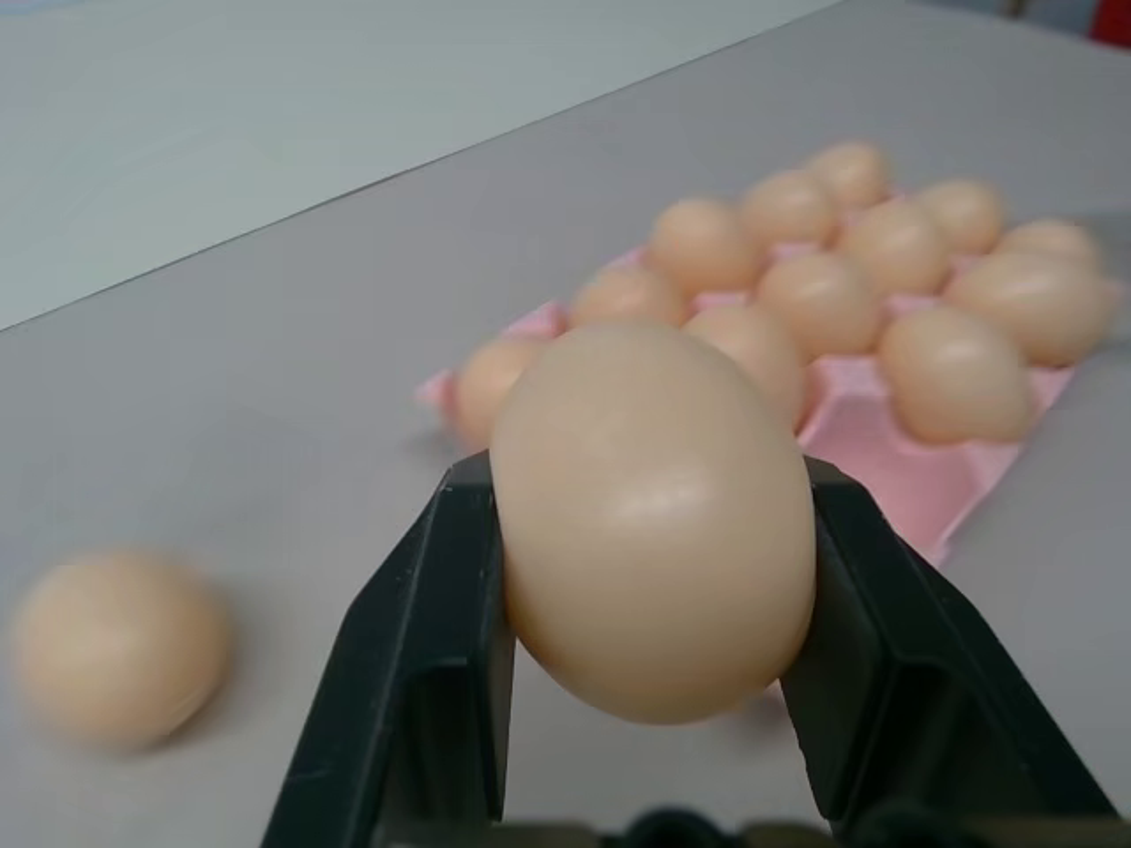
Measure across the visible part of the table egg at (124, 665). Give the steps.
Physical span: about 4.1 cm
Opposite edges: (124, 552), (124, 749)
Span in the image = 749 - 552 = 197 px
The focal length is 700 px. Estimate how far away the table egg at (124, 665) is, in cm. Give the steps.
Depth = focal length * physical span / span in the image = 700 * 4.1 / 197 = 14.6 cm
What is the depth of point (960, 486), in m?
0.179
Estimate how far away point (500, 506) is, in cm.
7.6
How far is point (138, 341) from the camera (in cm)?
25.0
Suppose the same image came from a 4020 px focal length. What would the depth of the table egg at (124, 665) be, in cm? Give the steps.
Depth = focal length * physical span / span in the image = 4020 * 4.1 / 197 = 83.7 cm
